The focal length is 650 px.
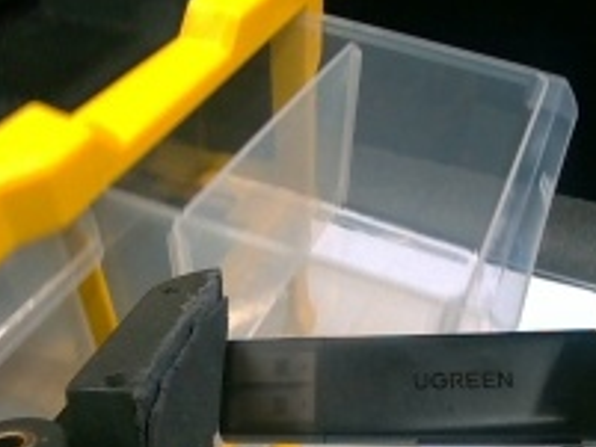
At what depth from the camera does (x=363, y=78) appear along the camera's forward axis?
0.243m

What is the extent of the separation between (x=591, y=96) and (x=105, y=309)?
145.8cm

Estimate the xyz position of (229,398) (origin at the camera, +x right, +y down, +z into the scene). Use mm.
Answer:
(-10, 25, 92)

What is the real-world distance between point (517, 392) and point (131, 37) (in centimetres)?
15.5

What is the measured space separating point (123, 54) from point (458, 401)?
142mm

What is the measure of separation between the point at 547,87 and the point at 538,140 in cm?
2.1

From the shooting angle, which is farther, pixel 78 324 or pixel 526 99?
pixel 526 99

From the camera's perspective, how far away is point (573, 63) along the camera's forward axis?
4.496 ft

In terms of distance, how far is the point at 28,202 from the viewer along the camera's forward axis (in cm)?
13.3

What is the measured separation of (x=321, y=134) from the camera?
0.226 metres

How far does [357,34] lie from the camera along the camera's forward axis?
0.775 feet

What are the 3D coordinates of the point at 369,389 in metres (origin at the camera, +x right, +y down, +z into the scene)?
(0.010, 0.023, 0.087)

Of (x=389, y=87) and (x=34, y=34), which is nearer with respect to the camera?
(x=34, y=34)

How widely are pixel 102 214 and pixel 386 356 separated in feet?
0.289

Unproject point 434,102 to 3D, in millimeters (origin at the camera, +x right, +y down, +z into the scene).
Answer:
(50, -44, 236)

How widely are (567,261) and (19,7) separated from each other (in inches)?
57.37

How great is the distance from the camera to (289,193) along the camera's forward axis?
0.208 meters

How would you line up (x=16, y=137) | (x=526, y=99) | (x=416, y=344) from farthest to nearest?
(x=526, y=99)
(x=16, y=137)
(x=416, y=344)

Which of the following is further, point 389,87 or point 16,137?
point 389,87

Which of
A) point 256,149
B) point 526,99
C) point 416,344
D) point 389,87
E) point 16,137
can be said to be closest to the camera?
point 416,344

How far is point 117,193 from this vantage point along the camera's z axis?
0.157m

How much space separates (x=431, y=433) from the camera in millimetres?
83

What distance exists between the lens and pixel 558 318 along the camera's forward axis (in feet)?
1.692
